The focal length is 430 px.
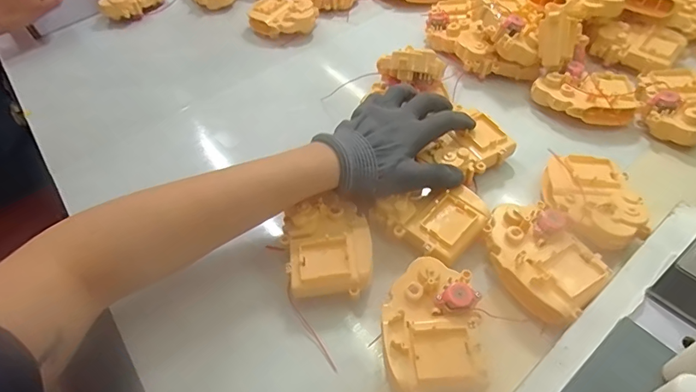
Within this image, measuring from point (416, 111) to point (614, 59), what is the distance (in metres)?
0.280

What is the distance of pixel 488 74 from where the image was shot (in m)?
0.511

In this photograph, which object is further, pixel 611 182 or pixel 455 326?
pixel 611 182

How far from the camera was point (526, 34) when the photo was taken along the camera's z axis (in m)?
0.474

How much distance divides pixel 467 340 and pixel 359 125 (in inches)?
7.71

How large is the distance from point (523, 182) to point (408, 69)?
6.44 inches

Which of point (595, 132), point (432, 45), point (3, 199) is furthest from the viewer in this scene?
point (3, 199)

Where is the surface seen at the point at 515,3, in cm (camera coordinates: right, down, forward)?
(19.9, -22.9, 50.2)

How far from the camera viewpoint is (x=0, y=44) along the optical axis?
2.081ft

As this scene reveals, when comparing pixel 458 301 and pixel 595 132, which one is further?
pixel 595 132

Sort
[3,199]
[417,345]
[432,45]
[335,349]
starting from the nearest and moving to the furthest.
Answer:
[417,345], [335,349], [432,45], [3,199]

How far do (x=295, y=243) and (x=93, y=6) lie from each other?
1.916 feet

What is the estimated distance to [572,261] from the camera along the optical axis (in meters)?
0.330

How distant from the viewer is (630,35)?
0.493 m

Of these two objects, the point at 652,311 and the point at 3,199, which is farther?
the point at 3,199

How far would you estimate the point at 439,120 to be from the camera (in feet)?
1.281

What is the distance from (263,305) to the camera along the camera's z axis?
36.2cm

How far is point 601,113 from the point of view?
0.440 metres

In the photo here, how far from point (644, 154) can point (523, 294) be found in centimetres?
21.0

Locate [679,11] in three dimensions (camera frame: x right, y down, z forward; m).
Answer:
(0.405, -0.225, 0.512)

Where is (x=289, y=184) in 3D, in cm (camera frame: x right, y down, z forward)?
(-4.8, -1.0, 35.3)

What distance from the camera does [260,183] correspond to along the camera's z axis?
1.129ft

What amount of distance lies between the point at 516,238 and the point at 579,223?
0.184 ft
